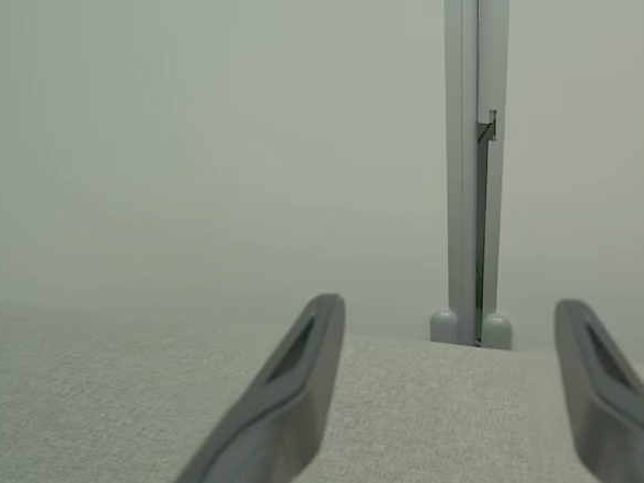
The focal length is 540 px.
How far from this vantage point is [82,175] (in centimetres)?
87.5

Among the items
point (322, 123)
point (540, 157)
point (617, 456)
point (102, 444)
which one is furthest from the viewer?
point (322, 123)

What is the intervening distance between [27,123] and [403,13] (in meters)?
0.574

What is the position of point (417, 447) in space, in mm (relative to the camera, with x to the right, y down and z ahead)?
(53, 118, 298)

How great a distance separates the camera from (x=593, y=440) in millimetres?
77

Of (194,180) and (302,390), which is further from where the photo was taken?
(194,180)

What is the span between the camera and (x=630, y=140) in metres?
0.542

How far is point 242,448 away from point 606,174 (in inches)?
23.63

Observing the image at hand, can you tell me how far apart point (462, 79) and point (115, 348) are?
440 millimetres

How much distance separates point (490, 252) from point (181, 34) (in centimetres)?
46.4

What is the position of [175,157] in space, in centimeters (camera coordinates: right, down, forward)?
(-18.9, -11.2, 79.7)

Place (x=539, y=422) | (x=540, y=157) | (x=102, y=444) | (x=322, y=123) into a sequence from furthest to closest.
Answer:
(x=322, y=123)
(x=540, y=157)
(x=102, y=444)
(x=539, y=422)

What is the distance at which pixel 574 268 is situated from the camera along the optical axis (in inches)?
24.20

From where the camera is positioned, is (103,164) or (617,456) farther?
(103,164)

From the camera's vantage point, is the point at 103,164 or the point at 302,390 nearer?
the point at 302,390

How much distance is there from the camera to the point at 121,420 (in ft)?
1.198

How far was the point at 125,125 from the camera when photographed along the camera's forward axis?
81.4 cm

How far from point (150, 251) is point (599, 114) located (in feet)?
2.153

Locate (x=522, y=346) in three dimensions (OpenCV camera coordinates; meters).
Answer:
(0.266, 0.140, 0.678)

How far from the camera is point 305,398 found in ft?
0.271

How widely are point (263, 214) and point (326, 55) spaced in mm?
229

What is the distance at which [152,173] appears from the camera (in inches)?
32.38

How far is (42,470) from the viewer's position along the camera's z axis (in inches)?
12.88
